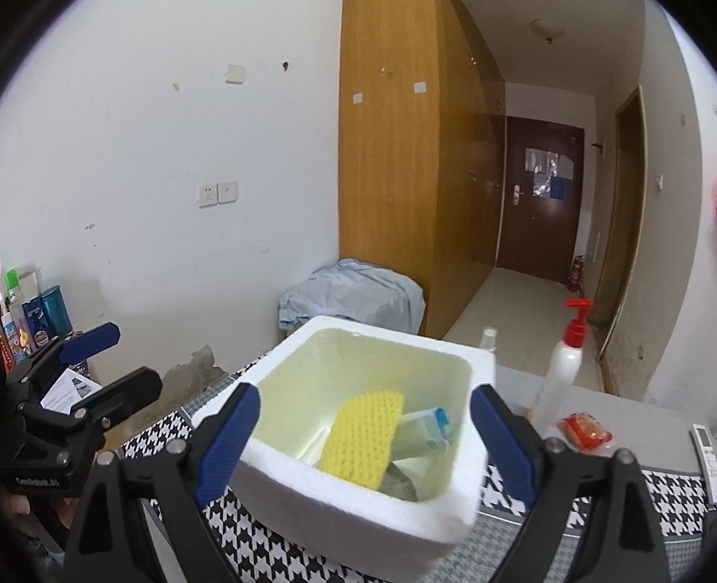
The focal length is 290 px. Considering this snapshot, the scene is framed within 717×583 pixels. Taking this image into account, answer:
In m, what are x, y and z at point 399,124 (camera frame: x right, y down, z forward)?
(0.196, -0.835, 1.242)

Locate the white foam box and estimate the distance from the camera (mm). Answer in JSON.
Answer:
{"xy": [289, 484], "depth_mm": 117}

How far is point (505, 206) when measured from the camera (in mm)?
3217

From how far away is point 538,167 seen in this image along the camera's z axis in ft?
9.161

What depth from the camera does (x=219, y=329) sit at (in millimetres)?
1136

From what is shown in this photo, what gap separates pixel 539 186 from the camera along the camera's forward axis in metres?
2.864

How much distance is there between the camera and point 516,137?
2817 mm

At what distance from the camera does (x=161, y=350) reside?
35.87 inches

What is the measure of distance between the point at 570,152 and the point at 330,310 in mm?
3467

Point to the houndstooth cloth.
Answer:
(280,559)

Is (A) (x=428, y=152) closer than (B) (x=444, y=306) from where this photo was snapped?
Yes

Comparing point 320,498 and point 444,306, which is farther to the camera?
point 444,306

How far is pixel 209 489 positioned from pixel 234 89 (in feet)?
4.264

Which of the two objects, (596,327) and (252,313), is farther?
(596,327)

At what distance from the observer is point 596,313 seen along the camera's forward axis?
1997mm

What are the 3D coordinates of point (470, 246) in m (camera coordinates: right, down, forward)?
(0.871, -0.356, 2.088)

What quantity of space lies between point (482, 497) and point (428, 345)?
0.637 feet

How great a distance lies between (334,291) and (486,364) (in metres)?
1.180

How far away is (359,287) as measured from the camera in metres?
1.388
